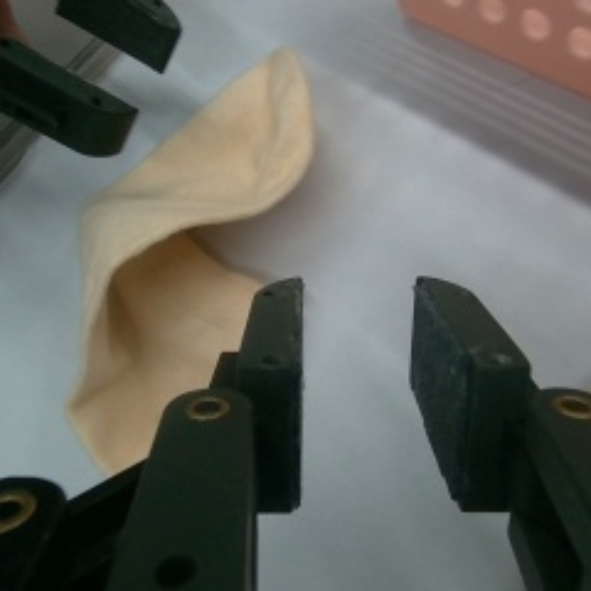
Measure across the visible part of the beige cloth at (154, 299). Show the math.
True size: about 13.4 cm
Edges: (94, 456), (239, 79)
Apparent size = sqrt((239 - 94)^2 + (456 - 79)^2) = 404 px
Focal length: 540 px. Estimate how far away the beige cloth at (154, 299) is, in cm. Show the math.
Distance = focal length * true size / apparent size = 540 * 13.4 / 404 = 17.9 cm
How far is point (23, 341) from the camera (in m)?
0.194
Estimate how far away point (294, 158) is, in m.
0.168
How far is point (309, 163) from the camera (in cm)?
18.5
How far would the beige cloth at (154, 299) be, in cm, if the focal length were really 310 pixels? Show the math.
Distance = focal length * true size / apparent size = 310 * 13.4 / 404 = 10.3 cm
